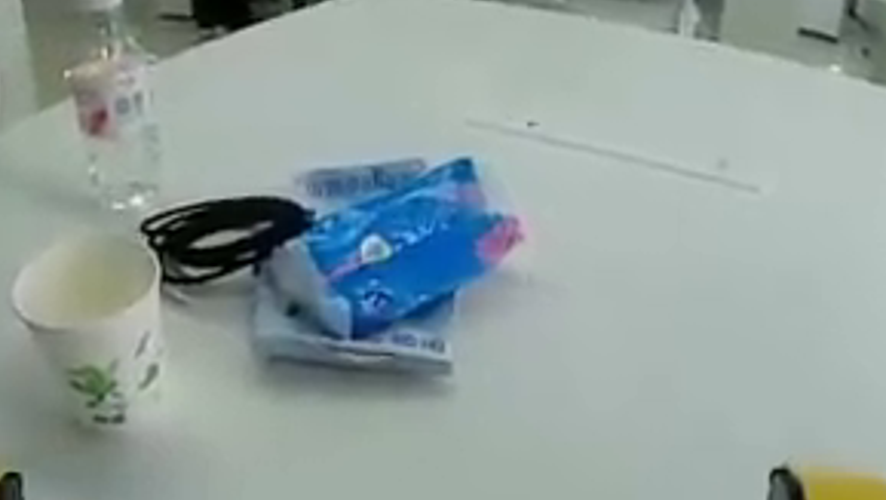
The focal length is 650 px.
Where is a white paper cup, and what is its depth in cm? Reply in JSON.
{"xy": [90, 289], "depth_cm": 29.4}
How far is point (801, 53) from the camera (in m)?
2.861
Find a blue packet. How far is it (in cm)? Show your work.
Position in the image: (384, 259)
Endpoints: (292, 300), (486, 209)
Size in the image = sqrt((486 - 292)**2 + (300 - 209)**2) = 214 px
True size ~ 12.9 cm
Distance = focal length * true size / size in the image = 650 * 12.9 / 214 = 39.2 cm
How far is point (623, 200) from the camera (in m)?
0.504
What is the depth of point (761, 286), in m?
0.397
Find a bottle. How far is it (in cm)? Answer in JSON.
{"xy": [111, 78], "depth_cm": 42.7}
